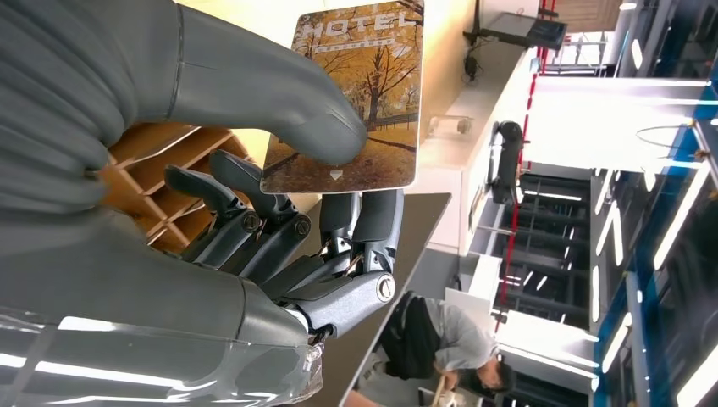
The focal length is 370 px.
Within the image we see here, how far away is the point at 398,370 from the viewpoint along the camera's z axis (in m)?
2.338

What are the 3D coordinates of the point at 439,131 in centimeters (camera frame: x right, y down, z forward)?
(26.3, -24.7, 117.3)

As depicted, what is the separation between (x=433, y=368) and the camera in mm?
2412

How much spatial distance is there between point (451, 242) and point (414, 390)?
198.9 cm

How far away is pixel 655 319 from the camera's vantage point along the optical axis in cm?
373.2

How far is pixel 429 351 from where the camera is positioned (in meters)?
2.387

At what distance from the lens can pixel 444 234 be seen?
0.732 m

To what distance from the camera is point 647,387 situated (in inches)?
133.87

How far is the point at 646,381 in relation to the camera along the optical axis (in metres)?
3.427

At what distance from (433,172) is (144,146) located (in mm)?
502

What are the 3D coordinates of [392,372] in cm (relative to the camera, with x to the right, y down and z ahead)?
(22.4, 107.2, 236.4)

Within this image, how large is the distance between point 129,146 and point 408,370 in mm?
2352

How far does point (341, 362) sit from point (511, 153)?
0.642 metres

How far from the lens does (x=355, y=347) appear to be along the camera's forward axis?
13.96 inches

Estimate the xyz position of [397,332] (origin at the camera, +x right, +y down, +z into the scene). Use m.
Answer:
(0.260, 0.824, 2.403)

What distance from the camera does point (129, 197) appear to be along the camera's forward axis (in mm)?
280

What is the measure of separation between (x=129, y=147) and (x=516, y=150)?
744 millimetres
